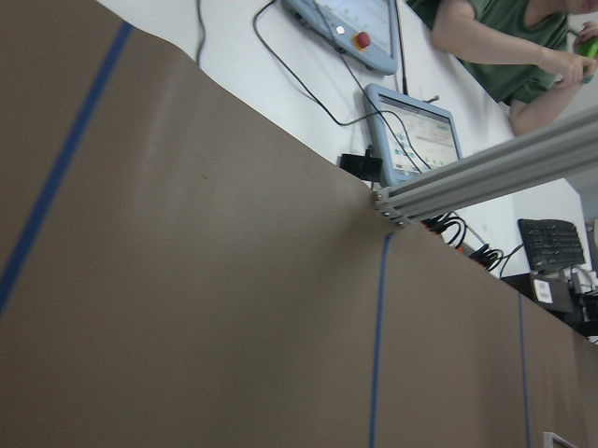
Estimate how far pixel x=126, y=212 lies from pixel x=504, y=121 in the physical scene.
A: 1943 mm
B: 1257 mm
C: 4644 mm
D: 3004 mm
Answer:
B
Need to know the nearer one: pixel x=461, y=361 or pixel x=504, y=121.
A: pixel x=504, y=121
B: pixel x=461, y=361
Answer:
B
how far away is pixel x=129, y=342 from the camera in this shot
A: 516 mm
B: 354 mm
Answer:
B
If you measured straight from pixel x=513, y=100 to pixel x=461, y=361 with a ruler, what would you get?
A: 1014 mm
B: 2004 mm
Answer:
A
Who's farther from the camera here, pixel x=513, y=100 or pixel x=334, y=171?
A: pixel x=513, y=100
B: pixel x=334, y=171
Answer:
A
How much distance separates the camera from pixel x=126, y=212?
A: 379 mm
B: 175 mm
Answer:
A
Say the depth of pixel x=507, y=72.
A: 1300 mm
B: 611 mm
Answer:
A
